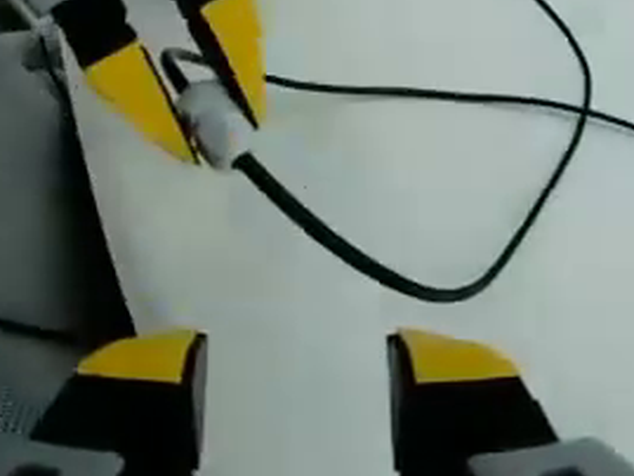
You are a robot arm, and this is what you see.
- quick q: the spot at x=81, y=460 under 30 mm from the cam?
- No.
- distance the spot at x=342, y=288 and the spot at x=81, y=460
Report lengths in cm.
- About 23.9 cm, straight-line.
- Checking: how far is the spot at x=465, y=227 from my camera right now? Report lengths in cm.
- Close to 32.8 cm.
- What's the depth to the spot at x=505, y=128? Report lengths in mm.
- I'd say 377 mm.
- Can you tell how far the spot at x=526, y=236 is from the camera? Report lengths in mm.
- It's 327 mm away.
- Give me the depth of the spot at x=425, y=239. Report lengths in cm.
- Looks like 32.1 cm.
